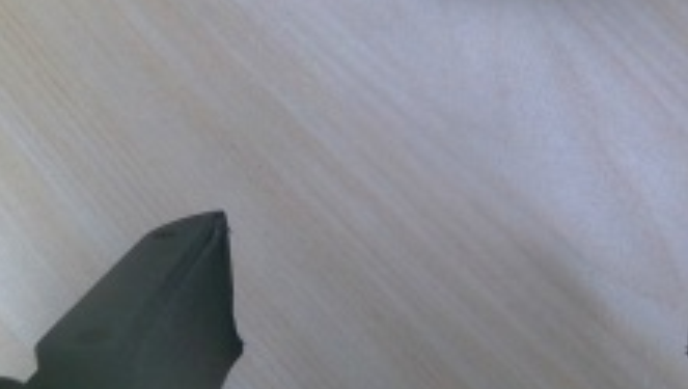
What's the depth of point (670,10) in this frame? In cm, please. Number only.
15.6

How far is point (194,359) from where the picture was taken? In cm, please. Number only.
8.5

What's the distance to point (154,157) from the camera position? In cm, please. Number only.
17.9

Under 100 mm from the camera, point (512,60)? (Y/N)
N

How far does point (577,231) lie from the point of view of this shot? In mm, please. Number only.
159

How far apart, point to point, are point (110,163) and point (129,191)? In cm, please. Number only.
0.9

